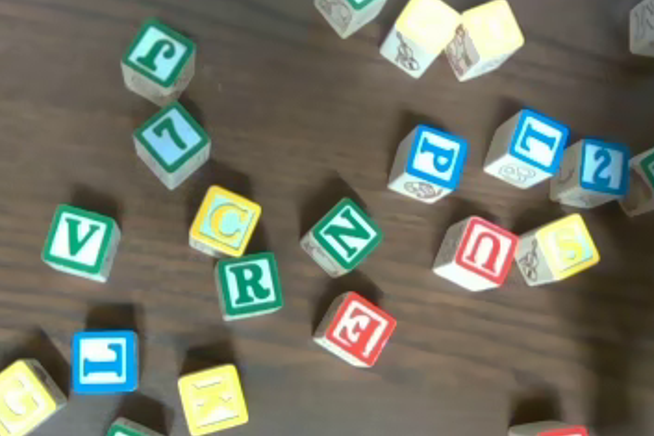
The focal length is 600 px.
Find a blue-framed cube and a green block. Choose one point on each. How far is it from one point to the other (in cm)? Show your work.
Blue-framed cube: pixel (102, 347), depth ≈ 30.0 cm
Green block: pixel (245, 273), depth ≈ 31.2 cm
Offset in the image plane ≈ 8.0 cm
Depth offset = 31.2 - 30.0 = 1.2 cm
Distance = sqrt(offset in the image plane^2 + depth offset^2) = sqrt(8.0^2 + 1.2^2) = 8.1 cm
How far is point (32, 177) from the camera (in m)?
0.335
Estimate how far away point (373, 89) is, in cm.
36.2
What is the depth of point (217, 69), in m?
0.353
